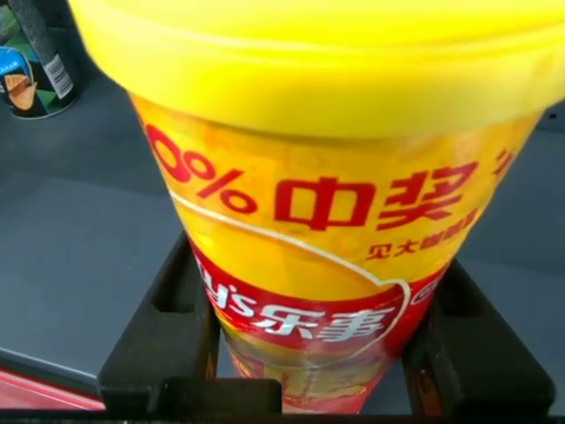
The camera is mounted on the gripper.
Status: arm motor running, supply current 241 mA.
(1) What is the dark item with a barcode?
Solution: It is a cylindrical can or canister, only partly in view.
(2) Okay, the can at [308, 236] versus pixel [87, 98]: which one's closer to the camera? Tell me briefly.
Solution: The can at [308, 236].
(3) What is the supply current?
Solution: The supply current is 241 mA.
(4) Of the two, pixel [378, 344] and pixel [485, 146], which one is farther back? Tell me briefly.
Solution: Pixel [378, 344] is more distant.
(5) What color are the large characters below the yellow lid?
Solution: The large characters below the lid are red.
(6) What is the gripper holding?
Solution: It is holding a yellow and red Lay's snack tub.
(7) From this vantage point, how far off is pixel [281, 126]? Tell me briefly.
Solution: Depth: 40 mm.
(8) What distance separates the can at [308, 236] from pixel [87, 98]? Tell me briefly.
Solution: I get 419 mm.
